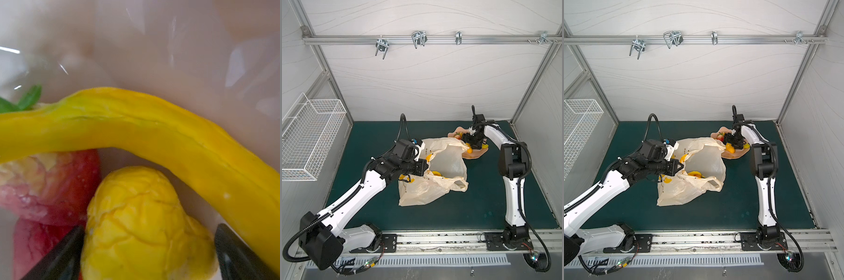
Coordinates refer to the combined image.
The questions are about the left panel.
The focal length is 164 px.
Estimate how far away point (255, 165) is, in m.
0.068
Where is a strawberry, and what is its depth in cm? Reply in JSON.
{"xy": [59, 181], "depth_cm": 7.4}
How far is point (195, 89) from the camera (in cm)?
7.6
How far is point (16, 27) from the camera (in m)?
0.065
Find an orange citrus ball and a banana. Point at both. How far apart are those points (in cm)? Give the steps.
Orange citrus ball: pixel (130, 202), depth ≈ 7.1 cm
Banana: pixel (160, 131), depth ≈ 6.9 cm
Gap across the image ≈ 3.1 cm
Depth gap = 7.1 - 6.9 = 0.2 cm
Straight-line distance = √(gap across the image² + depth gap²) = √(3.1² + 0.2²) = 3.1 cm
